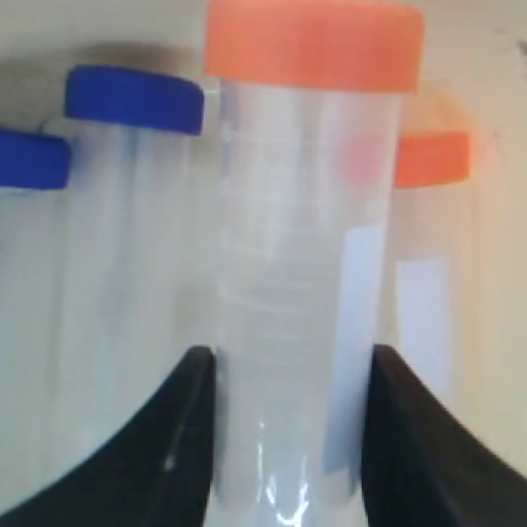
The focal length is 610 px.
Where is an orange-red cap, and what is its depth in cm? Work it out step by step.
Location: (310, 40)
Opposite edges: (208, 33), (420, 48)
Size in the image = sqrt((420 - 208)**2 + (48 - 33)**2) = 213 px
Physical size ~ 3.2 cm
Depth = focal length * physical size / size in the image = 610 * 3.2 / 213 = 9.2 cm
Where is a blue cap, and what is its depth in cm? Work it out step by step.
Location: (102, 93)
Opposite edges: (67, 88), (203, 107)
Size in the image = sqrt((203 - 67)**2 + (107 - 88)**2) = 137 px
Physical size ~ 3.2 cm
Depth = focal length * physical size / size in the image = 610 * 3.2 / 137 = 14.2 cm
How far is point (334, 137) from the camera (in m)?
0.09
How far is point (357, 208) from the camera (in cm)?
9.4
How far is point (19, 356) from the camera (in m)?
0.18
